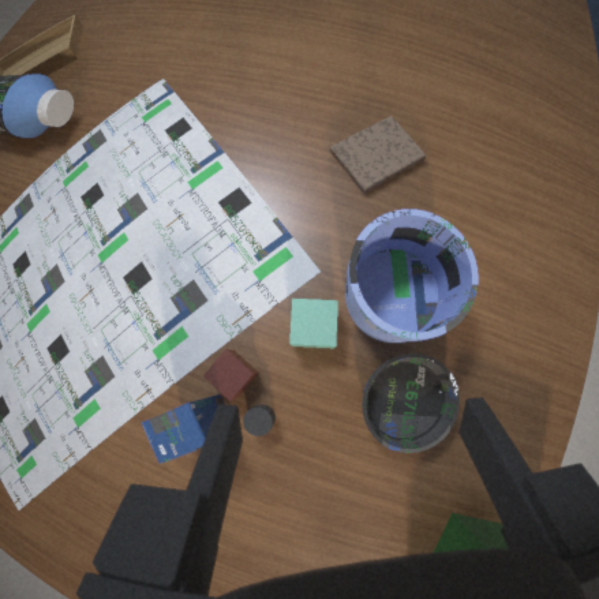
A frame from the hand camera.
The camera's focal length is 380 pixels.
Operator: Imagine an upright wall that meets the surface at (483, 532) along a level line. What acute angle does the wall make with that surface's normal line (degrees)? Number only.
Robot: 90
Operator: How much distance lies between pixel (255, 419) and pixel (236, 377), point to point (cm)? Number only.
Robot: 2.5
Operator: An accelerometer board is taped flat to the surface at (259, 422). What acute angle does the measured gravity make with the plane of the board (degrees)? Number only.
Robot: 90
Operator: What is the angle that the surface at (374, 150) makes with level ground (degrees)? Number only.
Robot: 0
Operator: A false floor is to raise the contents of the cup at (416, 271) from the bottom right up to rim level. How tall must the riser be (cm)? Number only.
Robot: 4.9
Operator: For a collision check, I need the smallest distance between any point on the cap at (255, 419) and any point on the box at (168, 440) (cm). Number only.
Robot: 0.9
